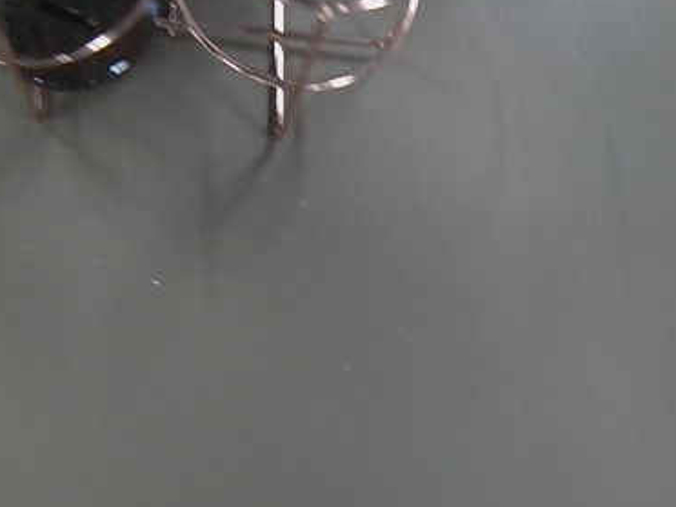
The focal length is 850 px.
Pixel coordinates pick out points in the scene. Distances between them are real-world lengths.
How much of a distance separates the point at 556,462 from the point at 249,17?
21.0 centimetres

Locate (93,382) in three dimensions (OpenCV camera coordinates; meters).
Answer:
(-0.085, 0.045, 0.300)

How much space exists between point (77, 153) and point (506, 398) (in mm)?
184

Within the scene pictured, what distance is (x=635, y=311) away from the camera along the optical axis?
13.37 inches

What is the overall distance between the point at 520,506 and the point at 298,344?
0.344 ft

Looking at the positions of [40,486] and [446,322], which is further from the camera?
[446,322]

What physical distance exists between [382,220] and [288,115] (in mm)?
55

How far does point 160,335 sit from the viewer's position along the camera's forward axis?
0.307 metres

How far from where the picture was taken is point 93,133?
1.034 feet

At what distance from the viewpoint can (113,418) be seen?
0.300m

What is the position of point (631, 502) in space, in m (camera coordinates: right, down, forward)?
(0.116, 0.098, 0.325)

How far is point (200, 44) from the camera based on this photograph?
1.070 feet

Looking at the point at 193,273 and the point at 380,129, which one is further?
the point at 380,129

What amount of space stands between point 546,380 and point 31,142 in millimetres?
212

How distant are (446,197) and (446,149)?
0.020 m

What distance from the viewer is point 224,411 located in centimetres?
30.6

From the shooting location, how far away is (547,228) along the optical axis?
13.36 inches

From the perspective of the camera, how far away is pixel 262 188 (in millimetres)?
322

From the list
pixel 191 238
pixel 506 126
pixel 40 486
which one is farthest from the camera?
pixel 506 126

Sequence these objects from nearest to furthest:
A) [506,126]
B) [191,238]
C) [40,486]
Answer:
1. [40,486]
2. [191,238]
3. [506,126]

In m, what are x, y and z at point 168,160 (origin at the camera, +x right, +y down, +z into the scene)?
(-0.062, -0.034, 0.318)

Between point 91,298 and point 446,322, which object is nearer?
point 91,298

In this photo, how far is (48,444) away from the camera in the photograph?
29.5 cm
